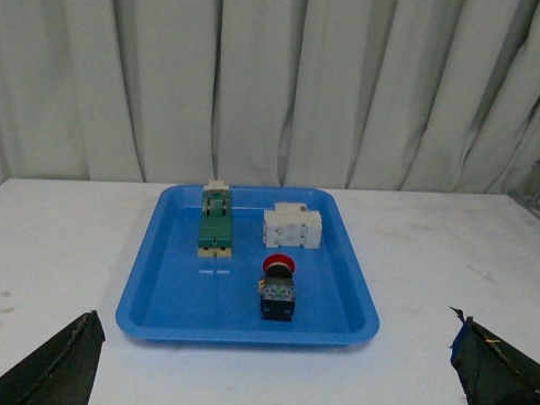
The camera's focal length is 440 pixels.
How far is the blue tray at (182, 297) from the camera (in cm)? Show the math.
True span ≈ 25.8 cm
Edge pixels: (135, 262), (359, 268)
Apparent span = √((359 - 135)² + (268 - 262)²) = 224 px
Distance from the camera = focal length × true span / apparent span = 440 × 25.8 / 224 = 50.7 cm
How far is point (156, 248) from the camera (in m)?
0.552
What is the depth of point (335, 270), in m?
0.542
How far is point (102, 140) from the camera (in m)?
0.705
